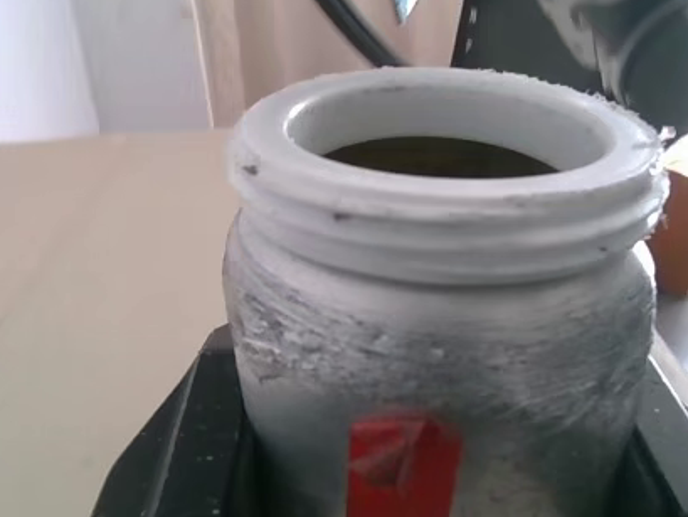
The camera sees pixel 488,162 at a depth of 7.3cm.
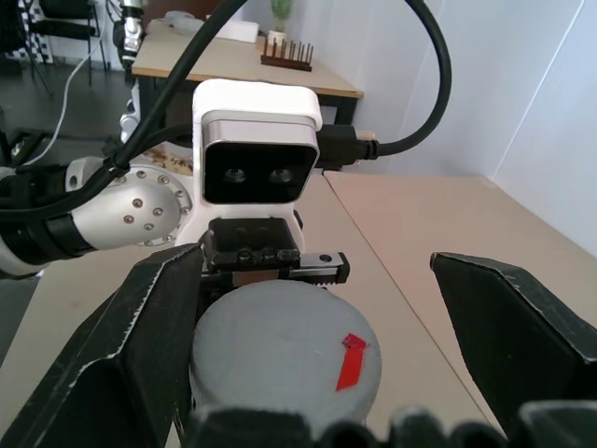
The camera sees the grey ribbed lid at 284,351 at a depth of 9.5cm.
